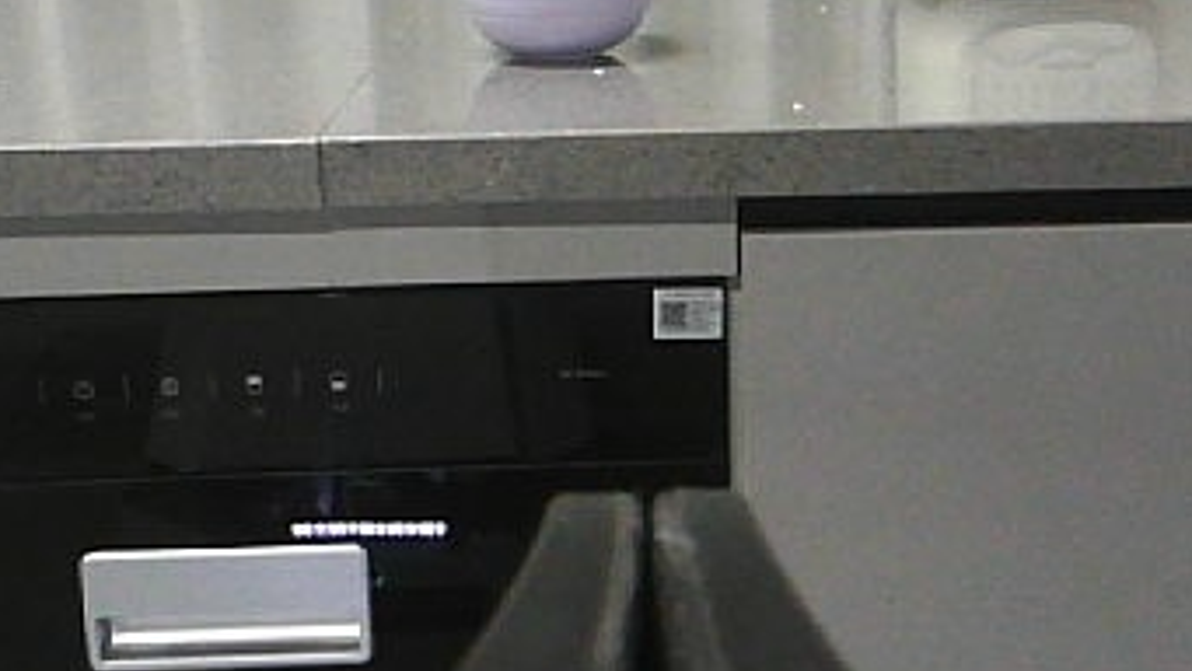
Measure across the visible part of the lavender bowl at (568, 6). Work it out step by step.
Real size ≈ 11.1 cm
Edge pixels: (470, 6), (644, 6)
Size in pixels = 644 − 470 = 174 px
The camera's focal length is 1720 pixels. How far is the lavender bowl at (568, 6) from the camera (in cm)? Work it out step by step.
Depth = focal length × real size ÷ size in pixels = 1720 × 11.1 ÷ 174 = 109.7 cm
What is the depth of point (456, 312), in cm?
95.8
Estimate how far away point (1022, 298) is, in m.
0.96
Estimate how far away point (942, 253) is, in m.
0.95
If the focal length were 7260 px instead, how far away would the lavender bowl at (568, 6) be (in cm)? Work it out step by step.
Depth = focal length × real size ÷ size in pixels = 7260 × 11.1 ÷ 174 = 463.1 cm
